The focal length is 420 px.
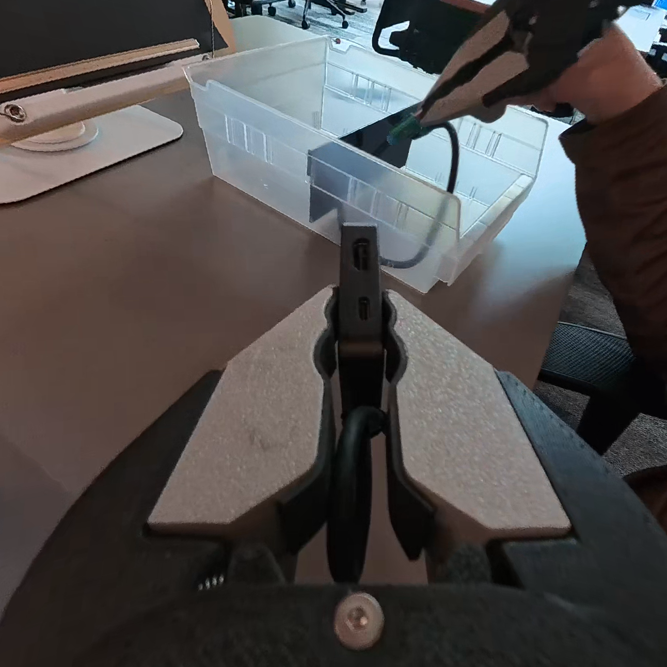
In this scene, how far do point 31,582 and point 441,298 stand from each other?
342mm

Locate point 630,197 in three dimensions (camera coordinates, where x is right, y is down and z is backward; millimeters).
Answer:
(269, -122, -354)

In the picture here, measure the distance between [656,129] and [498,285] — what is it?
0.18 metres

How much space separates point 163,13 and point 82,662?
1.602 ft

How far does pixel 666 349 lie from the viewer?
0.38 meters

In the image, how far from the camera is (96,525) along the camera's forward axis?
67 mm

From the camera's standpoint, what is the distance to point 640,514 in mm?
62

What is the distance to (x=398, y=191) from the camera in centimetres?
31.5

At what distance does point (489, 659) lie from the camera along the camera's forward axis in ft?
0.15

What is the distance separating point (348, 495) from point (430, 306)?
0.28 metres

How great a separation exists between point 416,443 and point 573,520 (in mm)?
28

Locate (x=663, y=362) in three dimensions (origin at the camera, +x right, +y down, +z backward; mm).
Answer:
(331, 29, -390)

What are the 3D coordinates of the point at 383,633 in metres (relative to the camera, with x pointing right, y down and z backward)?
(0.006, 0.036, -0.049)

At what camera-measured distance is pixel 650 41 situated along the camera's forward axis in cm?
139.8

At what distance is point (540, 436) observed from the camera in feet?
0.25

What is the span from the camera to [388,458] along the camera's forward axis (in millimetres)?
81

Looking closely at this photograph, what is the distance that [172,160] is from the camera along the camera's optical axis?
0.47 m
